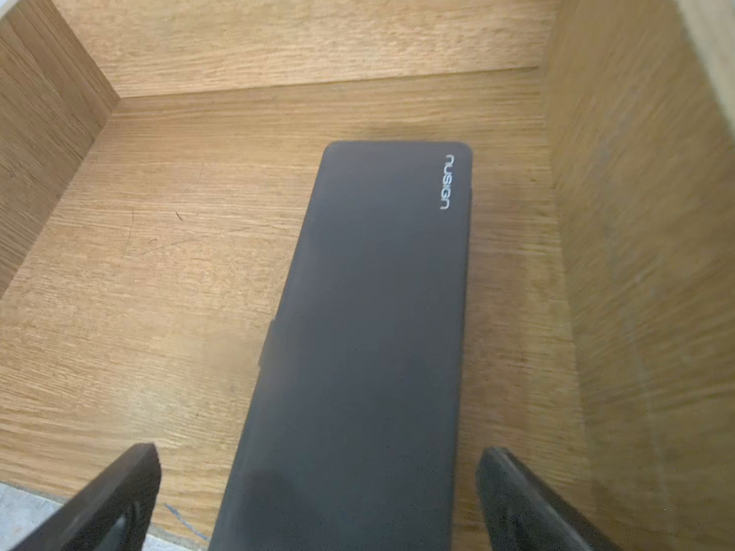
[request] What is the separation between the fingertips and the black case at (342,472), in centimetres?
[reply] 1.4 centimeters
